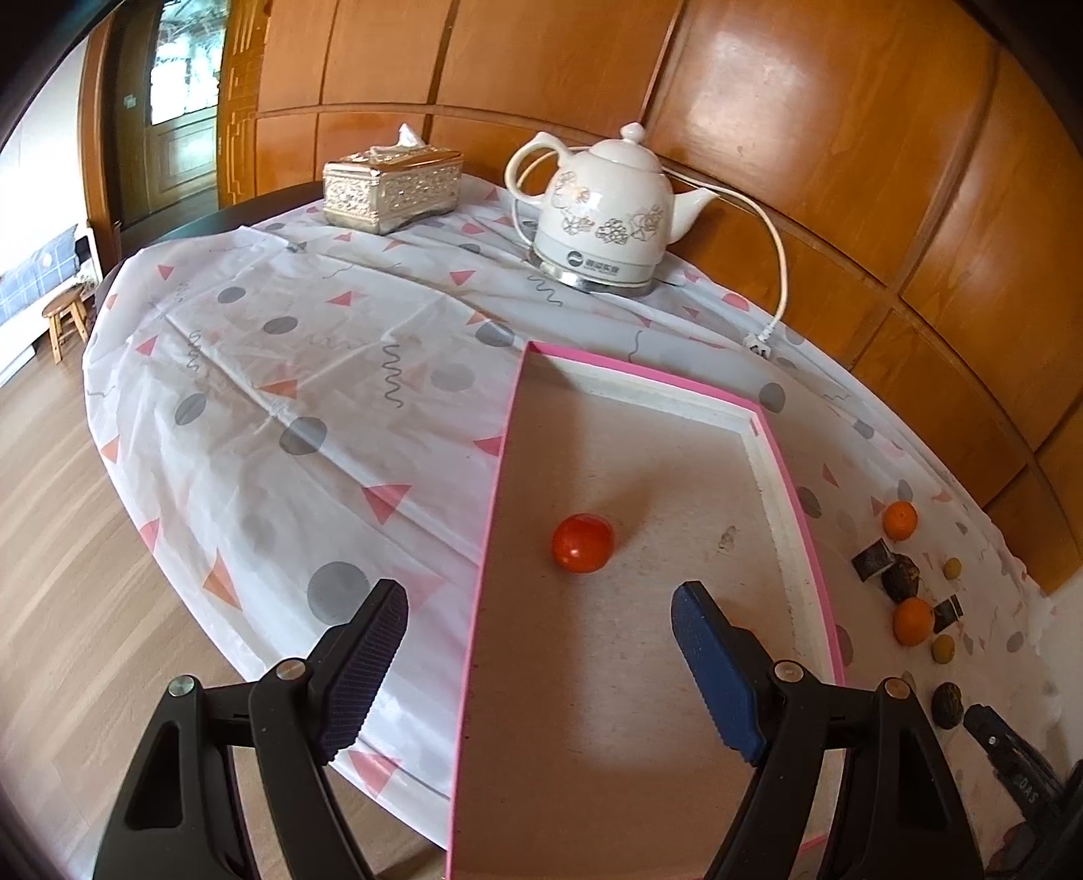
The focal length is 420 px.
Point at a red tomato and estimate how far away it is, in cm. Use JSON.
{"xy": [584, 542], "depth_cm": 18.6}
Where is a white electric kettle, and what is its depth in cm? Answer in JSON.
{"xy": [610, 215], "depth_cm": 35.4}
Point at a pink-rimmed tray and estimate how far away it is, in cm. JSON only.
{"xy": [595, 765], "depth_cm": 14.1}
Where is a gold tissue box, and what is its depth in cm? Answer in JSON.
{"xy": [385, 187], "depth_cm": 38.6}
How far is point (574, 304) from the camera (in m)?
0.369
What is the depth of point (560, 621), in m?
0.181
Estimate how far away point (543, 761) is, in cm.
13.8
